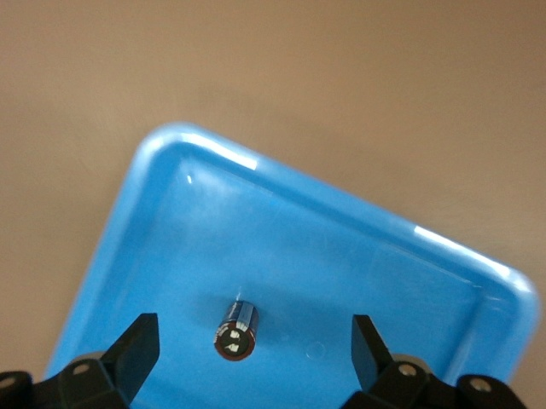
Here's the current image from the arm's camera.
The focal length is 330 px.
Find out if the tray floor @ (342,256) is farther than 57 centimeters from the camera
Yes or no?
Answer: No
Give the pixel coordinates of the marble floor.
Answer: Marble floor not found
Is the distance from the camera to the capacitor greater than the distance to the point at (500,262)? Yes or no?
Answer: No
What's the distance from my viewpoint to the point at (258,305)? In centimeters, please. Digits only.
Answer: 27.4
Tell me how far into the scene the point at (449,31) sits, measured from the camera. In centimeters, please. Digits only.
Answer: 26.1
